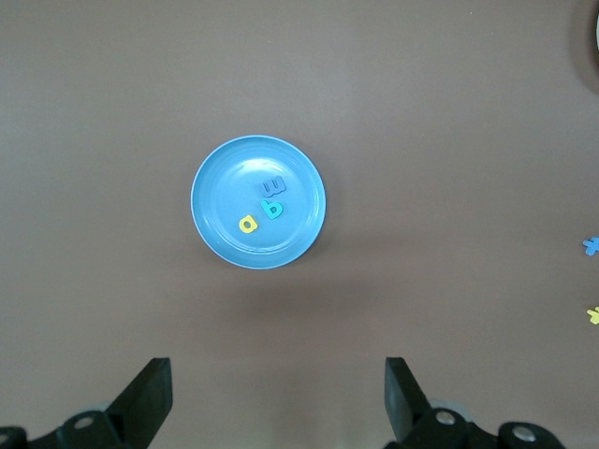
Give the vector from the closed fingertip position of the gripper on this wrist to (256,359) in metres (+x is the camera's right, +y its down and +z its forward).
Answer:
(-0.065, 0.157, 0.439)

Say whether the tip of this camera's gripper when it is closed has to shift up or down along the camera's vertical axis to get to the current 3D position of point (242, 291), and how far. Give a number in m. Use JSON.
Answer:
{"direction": "down", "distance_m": 0.038}

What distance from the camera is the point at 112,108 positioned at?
529mm

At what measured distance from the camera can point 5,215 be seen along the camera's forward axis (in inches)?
21.97

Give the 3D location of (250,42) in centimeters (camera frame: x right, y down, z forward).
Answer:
(-7.4, -26.5, 51.3)

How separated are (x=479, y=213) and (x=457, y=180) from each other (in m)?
0.065

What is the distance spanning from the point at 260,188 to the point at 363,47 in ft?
0.822

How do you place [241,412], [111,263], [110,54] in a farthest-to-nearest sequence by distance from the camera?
[241,412]
[111,263]
[110,54]

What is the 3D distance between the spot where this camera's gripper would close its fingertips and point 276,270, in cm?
41.2

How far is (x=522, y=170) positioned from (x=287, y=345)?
459 millimetres

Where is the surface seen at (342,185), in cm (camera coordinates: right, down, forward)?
(6.0, -6.5, 55.1)

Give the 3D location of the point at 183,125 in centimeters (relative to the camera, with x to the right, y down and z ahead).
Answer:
(-17.5, -15.2, 53.4)

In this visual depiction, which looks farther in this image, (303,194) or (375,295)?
(375,295)

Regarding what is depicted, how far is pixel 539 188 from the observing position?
0.552m

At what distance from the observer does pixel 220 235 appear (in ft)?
1.806

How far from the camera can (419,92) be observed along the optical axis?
52.5 cm

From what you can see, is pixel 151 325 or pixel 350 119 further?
pixel 151 325

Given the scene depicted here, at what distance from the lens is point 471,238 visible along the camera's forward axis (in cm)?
56.6

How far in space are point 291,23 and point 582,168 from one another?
1.592ft

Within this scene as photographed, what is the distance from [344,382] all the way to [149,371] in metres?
0.534

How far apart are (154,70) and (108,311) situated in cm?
38.5

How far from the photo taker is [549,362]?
1.985ft

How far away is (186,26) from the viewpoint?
509 mm

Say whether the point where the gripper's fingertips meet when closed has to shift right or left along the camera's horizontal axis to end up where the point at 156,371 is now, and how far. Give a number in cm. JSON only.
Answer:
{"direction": "left", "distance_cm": 4.4}

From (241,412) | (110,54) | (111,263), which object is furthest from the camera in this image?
(241,412)

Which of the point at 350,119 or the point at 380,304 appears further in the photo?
the point at 380,304

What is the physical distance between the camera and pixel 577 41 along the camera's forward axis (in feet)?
1.683
